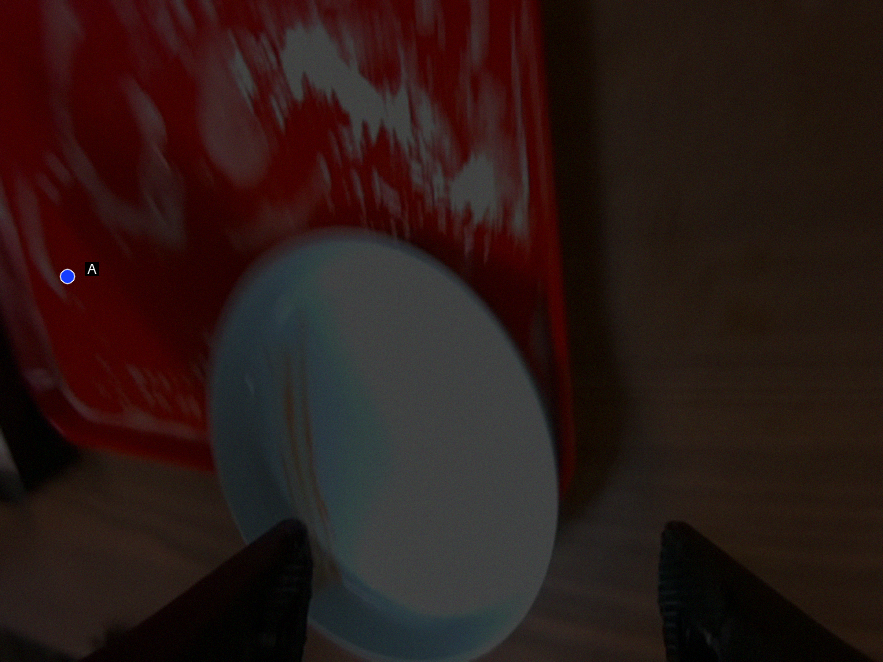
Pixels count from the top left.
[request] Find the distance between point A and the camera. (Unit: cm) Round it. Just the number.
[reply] 37
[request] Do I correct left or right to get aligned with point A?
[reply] left
